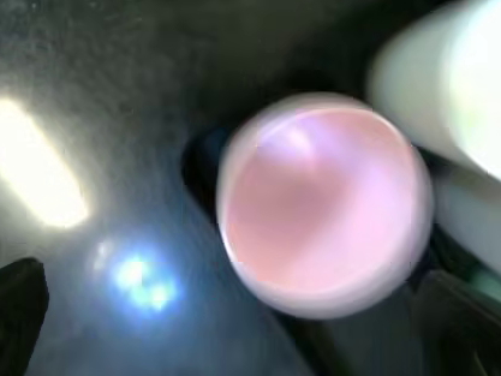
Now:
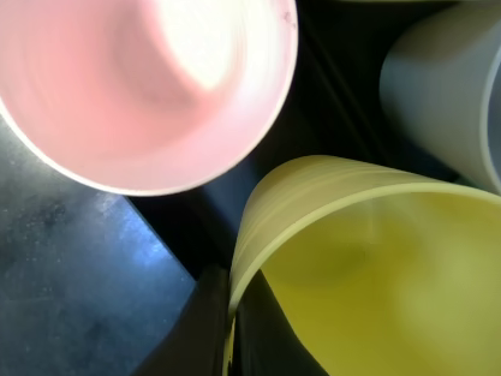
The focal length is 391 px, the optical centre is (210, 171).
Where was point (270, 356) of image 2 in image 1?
on the gripper
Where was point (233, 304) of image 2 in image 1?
on the gripper
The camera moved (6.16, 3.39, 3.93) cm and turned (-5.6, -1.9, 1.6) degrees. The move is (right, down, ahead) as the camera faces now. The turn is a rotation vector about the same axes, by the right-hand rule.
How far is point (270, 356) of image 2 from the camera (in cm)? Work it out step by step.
Match in image 1: it moves with the camera, so can't triangulate
Depth by eye: about 6.3 cm
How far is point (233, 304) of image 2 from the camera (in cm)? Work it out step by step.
Match in image 1: it moves with the camera, so can't triangulate
Depth by eye: about 7.8 cm
